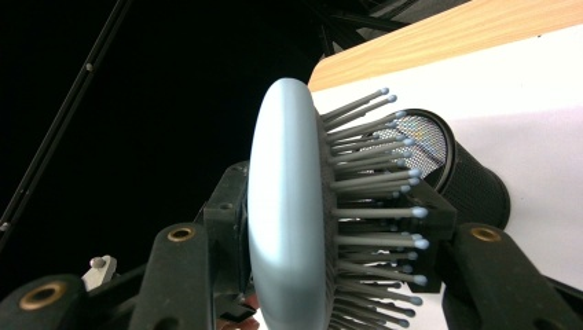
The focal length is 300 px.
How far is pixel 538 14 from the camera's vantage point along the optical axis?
0.963 feet

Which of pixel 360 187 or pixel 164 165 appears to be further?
pixel 164 165

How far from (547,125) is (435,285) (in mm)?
232

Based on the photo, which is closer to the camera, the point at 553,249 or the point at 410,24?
the point at 553,249

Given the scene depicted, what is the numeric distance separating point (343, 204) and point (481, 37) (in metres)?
0.35

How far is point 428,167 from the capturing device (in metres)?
0.27

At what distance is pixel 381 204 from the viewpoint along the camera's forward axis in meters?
0.09

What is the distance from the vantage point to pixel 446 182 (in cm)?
17.6

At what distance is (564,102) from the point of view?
0.23 metres

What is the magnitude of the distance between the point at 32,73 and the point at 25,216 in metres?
0.42

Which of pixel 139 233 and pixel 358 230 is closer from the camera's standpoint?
pixel 358 230

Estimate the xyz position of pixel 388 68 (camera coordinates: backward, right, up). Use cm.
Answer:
(-44.0, 14.4, 14.2)

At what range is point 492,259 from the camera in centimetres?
6.2

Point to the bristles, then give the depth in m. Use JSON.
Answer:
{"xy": [374, 200], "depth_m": 0.085}

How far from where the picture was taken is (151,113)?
1.05m

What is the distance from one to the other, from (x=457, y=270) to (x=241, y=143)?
1234mm

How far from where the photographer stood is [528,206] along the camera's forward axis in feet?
0.72

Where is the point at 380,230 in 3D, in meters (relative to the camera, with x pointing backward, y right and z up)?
(-0.080, 0.024, -0.018)
